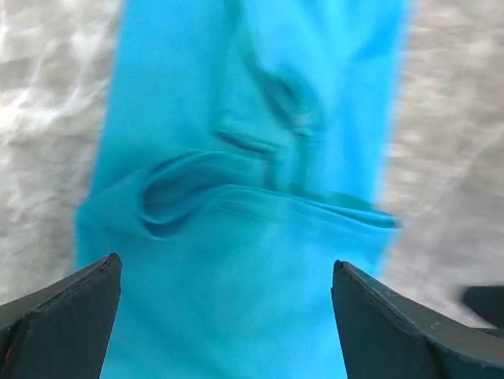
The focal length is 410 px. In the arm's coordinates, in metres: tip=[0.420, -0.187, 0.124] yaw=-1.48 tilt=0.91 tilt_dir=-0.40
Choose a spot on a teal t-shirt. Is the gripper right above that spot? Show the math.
Teal t-shirt: at (248, 125)
Where the gripper would land: (144, 232)
Error right in the picture: about 0.067 m
Error up in the picture: about 0.064 m
Picture right, in the arm's axes = (cos(yaw), sin(yaw)) = (cos(-1.48), sin(-1.48)) = (0.091, -0.996)
Picture up, in the arm's axes = (-sin(yaw), cos(yaw)) = (0.996, 0.091)
Move = error right * picture right + error up * picture up = 0.067 * (0.091, -0.996) + 0.064 * (0.996, 0.091) = (0.070, -0.061) m
Target = tip + move = (0.420, -0.187) + (0.070, -0.061) = (0.490, -0.248) m
Distance to move = sqrt(0.070^2 + (-0.061)^2) = 0.093 m
Lined up (within 0.02 m)? 0.093 >= 0.02, so no
